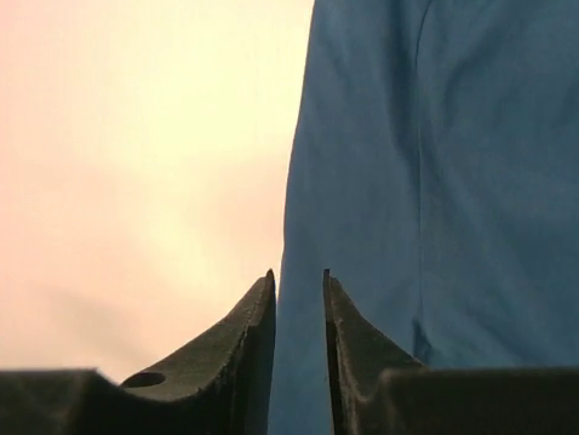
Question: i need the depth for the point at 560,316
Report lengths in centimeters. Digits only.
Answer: 23.1

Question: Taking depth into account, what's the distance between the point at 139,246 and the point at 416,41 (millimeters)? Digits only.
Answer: 283

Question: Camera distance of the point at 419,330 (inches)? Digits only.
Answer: 10.8

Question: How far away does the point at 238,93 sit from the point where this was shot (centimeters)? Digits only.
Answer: 32.8

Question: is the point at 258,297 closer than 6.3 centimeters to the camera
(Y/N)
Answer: N

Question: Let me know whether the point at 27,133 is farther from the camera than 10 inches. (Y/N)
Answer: Y

